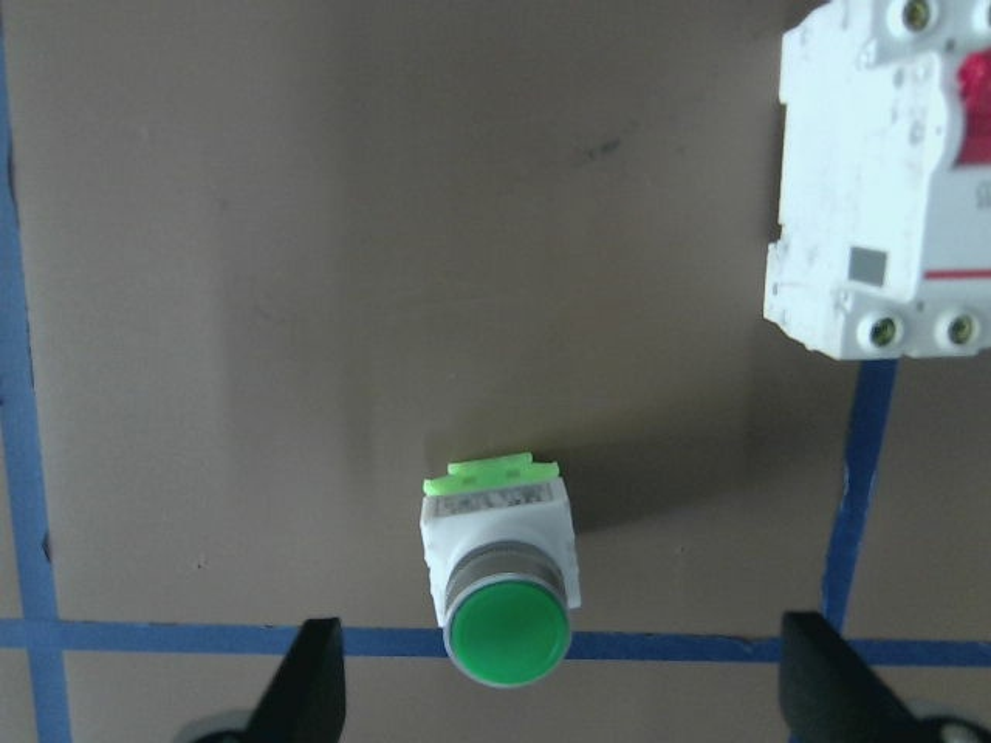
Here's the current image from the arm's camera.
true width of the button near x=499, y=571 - 3.7 cm
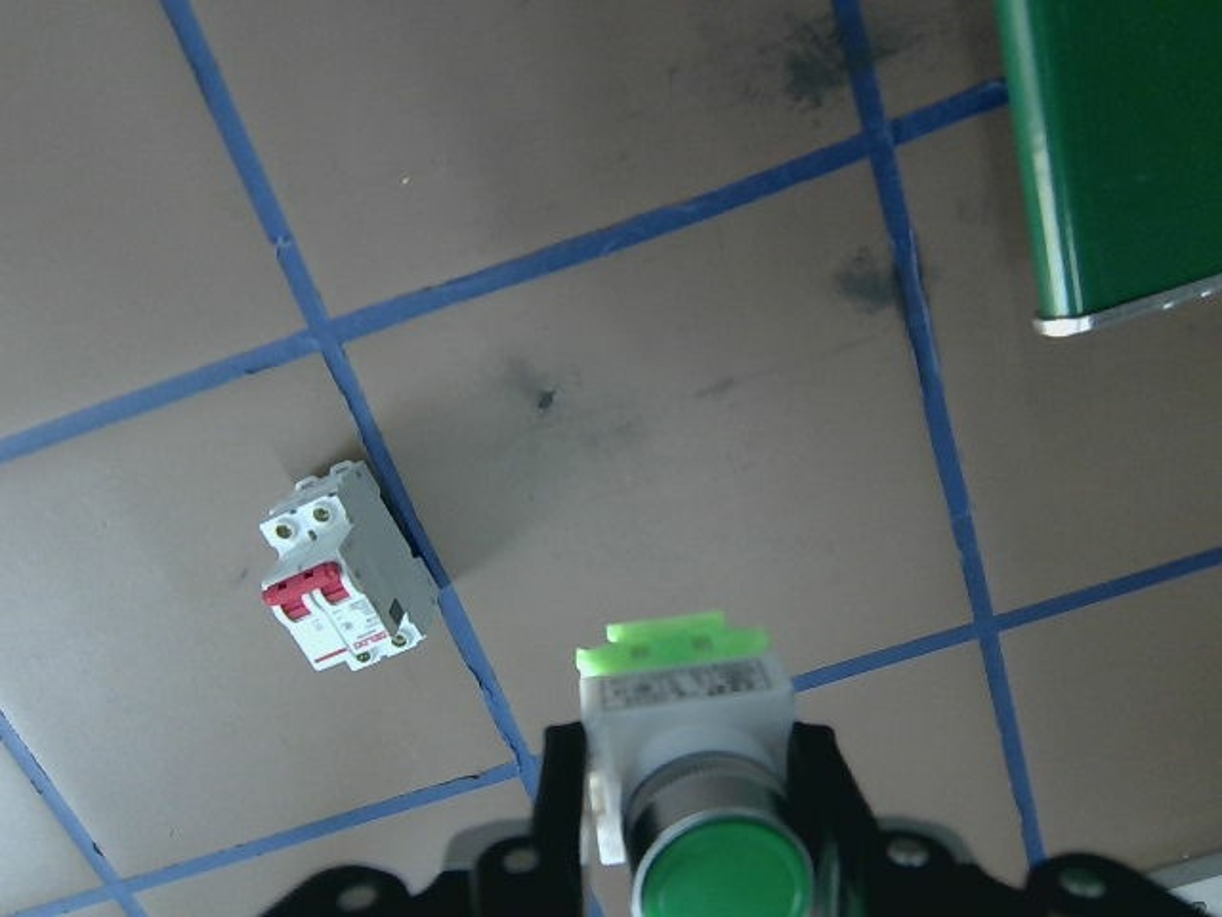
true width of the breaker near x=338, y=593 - 6.7 cm
